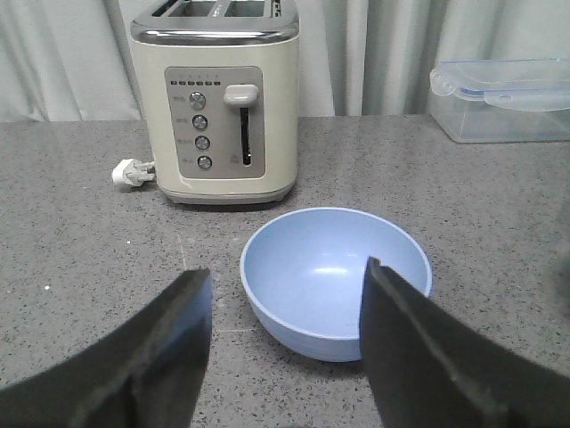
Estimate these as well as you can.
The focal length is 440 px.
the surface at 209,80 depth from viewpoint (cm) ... 37.3
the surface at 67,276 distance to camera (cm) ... 37.7
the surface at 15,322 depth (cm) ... 33.6
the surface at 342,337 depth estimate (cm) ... 25.4
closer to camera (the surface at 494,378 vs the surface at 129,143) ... surface at 494,378
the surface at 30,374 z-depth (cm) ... 29.9
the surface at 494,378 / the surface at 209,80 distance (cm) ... 34.4
